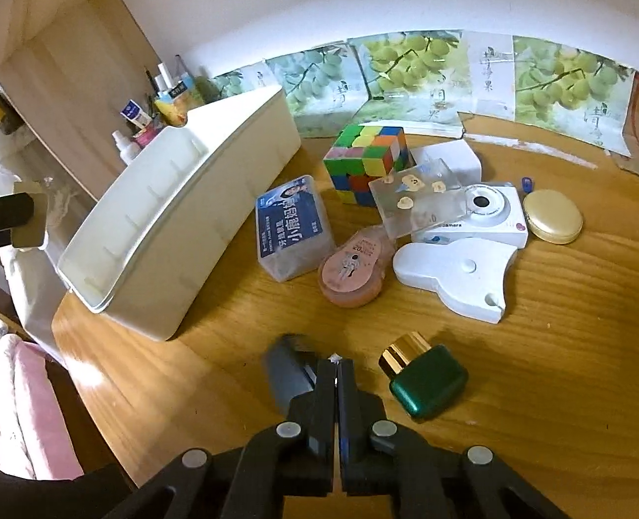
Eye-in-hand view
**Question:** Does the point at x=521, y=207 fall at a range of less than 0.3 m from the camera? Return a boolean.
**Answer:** True

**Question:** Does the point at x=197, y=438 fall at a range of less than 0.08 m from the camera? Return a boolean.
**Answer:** False

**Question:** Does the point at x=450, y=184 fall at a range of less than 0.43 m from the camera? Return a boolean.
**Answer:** True

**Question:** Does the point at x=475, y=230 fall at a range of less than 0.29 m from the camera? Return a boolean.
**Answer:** True

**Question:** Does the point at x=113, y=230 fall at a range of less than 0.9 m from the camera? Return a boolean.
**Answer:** True

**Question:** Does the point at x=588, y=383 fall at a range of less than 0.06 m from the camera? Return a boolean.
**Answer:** False

